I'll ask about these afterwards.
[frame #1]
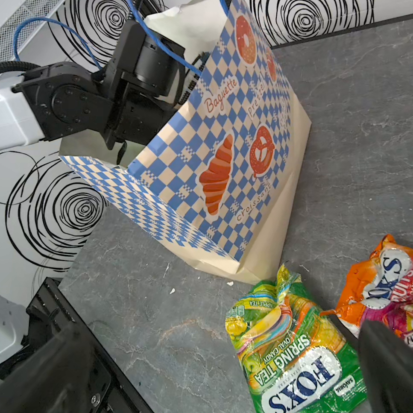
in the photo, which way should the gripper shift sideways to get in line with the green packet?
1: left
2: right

2

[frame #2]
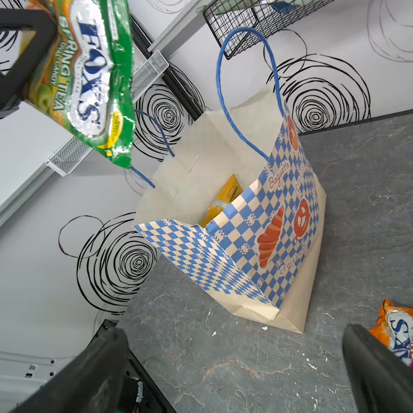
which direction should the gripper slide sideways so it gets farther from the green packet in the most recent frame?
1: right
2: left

1

